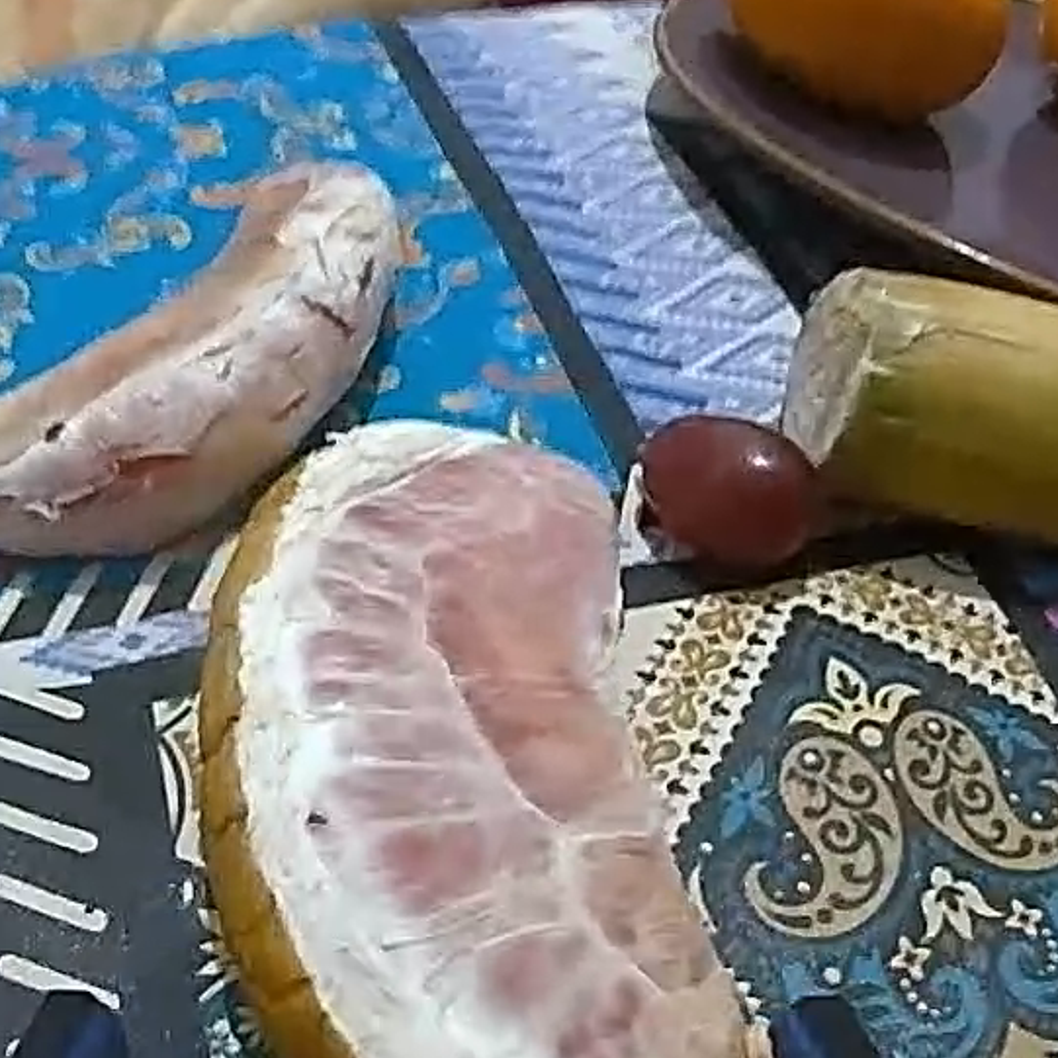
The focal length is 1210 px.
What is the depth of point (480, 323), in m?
0.20
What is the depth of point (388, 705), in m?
0.12
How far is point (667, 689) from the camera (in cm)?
15.2
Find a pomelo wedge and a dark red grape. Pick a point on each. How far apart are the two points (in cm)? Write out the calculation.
Pomelo wedge: at (464, 822), depth: about 11.6 cm
Dark red grape: at (728, 489), depth: about 15.8 cm
Difference across the image: about 5.4 cm
Depth difference = 15.8 - 11.6 = 4.2 cm
Distance = sqrt(difference across the image^2 + depth difference^2) = sqrt(5.4^2 + 4.2^2) = 6.8 cm
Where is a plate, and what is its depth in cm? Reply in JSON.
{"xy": [1051, 206], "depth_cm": 22.7}
